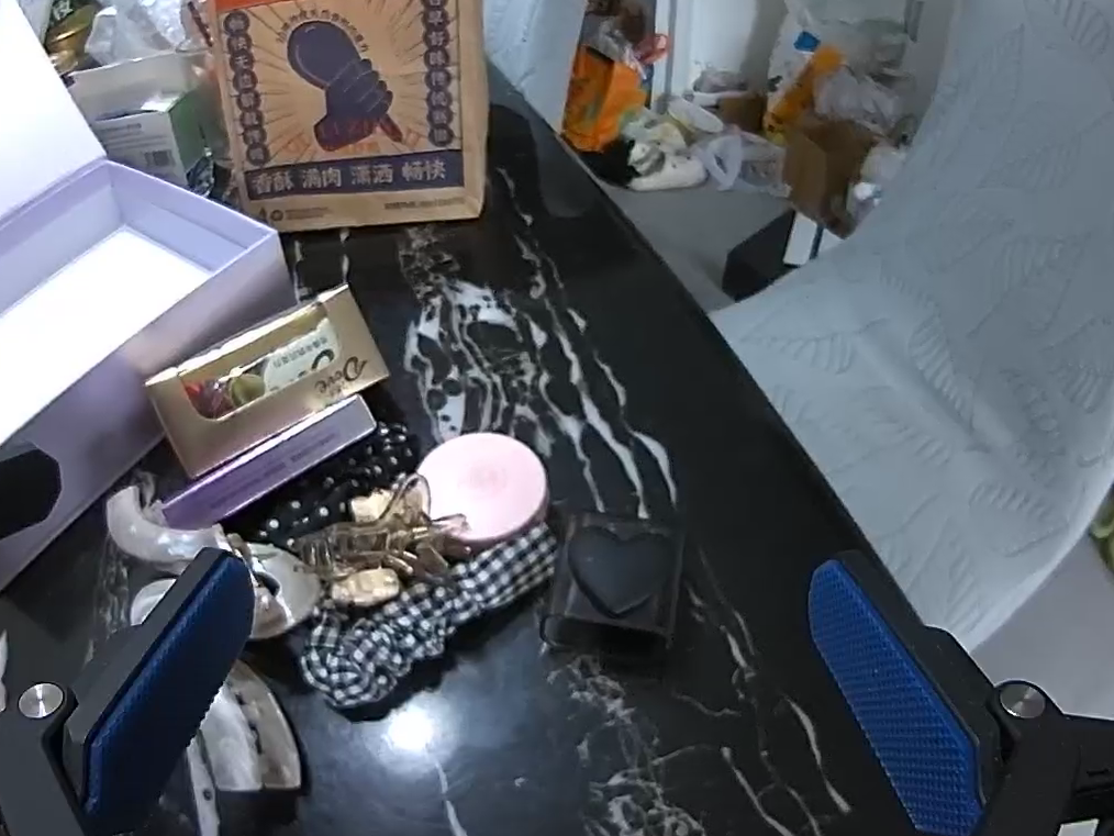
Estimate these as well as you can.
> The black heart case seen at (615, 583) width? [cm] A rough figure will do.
4 cm
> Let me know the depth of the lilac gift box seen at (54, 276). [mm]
396 mm
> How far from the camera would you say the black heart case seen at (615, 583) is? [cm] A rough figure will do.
21 cm
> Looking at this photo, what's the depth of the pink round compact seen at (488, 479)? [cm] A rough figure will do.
25 cm
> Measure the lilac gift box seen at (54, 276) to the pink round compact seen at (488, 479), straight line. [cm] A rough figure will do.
37 cm
